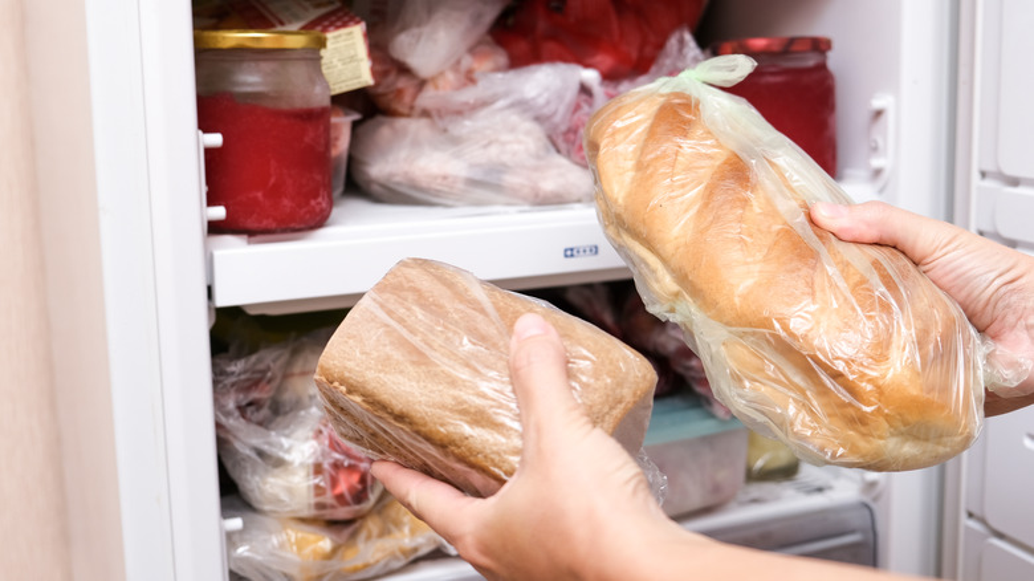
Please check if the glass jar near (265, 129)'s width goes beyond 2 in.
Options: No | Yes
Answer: Yes
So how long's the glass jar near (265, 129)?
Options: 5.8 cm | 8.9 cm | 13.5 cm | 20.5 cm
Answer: 13.5 cm
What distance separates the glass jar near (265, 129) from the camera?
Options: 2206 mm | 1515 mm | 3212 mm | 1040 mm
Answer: 1040 mm
